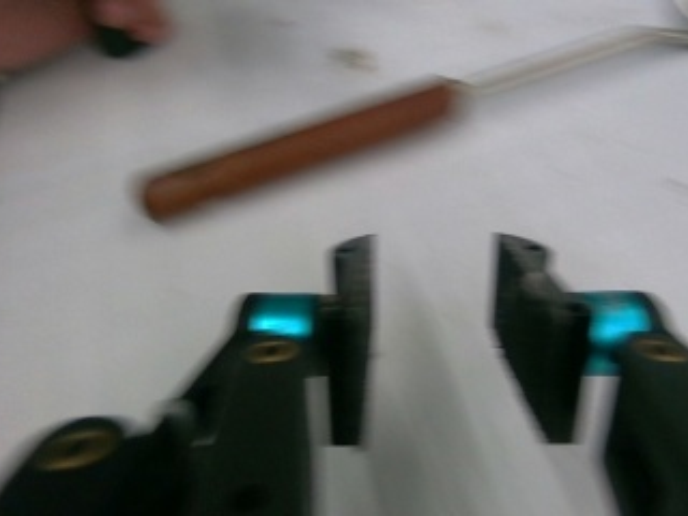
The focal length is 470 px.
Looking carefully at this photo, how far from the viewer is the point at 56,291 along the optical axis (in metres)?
0.168

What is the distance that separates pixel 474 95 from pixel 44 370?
19.0cm

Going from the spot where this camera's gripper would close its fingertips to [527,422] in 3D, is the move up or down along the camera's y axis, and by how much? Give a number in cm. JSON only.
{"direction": "down", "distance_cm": 3.8}

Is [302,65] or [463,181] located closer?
[463,181]

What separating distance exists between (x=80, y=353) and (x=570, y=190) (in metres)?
0.175

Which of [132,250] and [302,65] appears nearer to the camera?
[132,250]

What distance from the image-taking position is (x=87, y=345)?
0.508ft

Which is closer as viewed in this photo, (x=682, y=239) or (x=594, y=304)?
(x=594, y=304)

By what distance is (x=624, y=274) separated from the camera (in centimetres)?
14.3

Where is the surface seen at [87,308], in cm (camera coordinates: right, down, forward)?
(-8.5, 1.7, 16.3)

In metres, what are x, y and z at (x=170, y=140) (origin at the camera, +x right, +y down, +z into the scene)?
(-0.073, -0.050, 0.207)

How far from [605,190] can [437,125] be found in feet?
0.229

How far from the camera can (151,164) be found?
0.200 metres

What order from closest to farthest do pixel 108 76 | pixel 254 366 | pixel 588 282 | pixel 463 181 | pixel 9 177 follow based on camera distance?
pixel 254 366, pixel 588 282, pixel 463 181, pixel 9 177, pixel 108 76

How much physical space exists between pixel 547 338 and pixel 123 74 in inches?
9.56

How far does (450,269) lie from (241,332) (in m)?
0.091

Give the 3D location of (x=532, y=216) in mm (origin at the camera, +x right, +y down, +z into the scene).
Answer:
(67, -15, 161)

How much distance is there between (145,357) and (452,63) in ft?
0.588

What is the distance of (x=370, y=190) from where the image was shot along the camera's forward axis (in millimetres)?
177

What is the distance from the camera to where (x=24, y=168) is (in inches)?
8.18

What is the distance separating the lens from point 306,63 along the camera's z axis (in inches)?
9.01

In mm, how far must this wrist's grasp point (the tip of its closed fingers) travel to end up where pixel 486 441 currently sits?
48

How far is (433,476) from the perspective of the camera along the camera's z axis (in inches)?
4.67

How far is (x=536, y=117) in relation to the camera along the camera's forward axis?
0.189 meters

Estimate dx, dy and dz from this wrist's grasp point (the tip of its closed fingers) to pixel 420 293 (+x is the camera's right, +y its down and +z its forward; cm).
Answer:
(0.6, 0.5, 3.8)

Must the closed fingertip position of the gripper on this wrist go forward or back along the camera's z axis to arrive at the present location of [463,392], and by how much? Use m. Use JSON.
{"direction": "forward", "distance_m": 0.019}

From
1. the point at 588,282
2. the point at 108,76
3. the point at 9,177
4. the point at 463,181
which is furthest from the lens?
the point at 108,76
